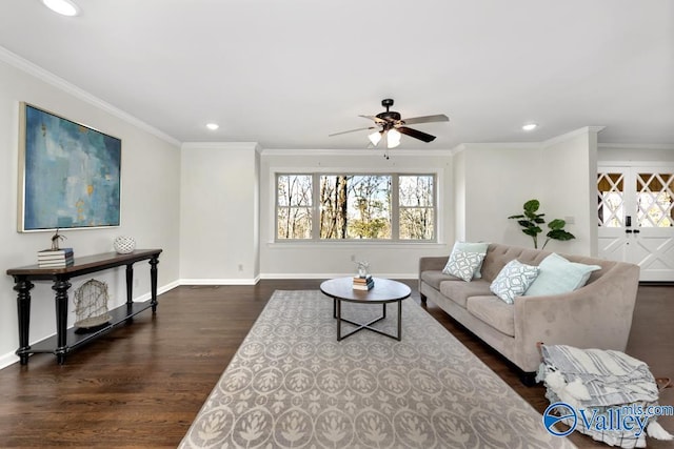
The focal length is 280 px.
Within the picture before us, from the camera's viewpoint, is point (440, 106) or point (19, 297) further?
point (440, 106)

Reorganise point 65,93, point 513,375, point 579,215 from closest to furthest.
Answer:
point 513,375 → point 65,93 → point 579,215

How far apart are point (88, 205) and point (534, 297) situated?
4.29 metres

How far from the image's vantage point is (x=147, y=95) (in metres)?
3.00

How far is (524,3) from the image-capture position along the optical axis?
1.72 m

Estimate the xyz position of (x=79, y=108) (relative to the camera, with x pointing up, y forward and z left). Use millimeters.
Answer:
(1215, 2900, 2700)

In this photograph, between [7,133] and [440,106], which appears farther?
[440,106]

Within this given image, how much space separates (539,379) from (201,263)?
190 inches

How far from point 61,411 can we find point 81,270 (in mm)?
1137

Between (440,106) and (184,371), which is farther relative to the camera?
(440,106)

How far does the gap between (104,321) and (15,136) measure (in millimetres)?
1780

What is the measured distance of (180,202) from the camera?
191 inches

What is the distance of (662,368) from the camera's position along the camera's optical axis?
2.20m

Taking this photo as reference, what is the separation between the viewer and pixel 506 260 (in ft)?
10.4

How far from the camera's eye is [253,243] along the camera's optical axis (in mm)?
4887

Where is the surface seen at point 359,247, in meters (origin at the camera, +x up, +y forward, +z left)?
(-0.45, 5.39, -0.44)

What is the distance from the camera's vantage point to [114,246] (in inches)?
130

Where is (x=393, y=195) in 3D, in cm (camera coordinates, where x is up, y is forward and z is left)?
(59, 554, -113)

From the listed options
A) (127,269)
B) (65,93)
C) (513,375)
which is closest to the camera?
(513,375)

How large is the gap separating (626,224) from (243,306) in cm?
665

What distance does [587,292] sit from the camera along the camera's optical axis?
202 cm

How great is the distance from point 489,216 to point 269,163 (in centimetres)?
421

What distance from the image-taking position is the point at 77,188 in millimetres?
2832
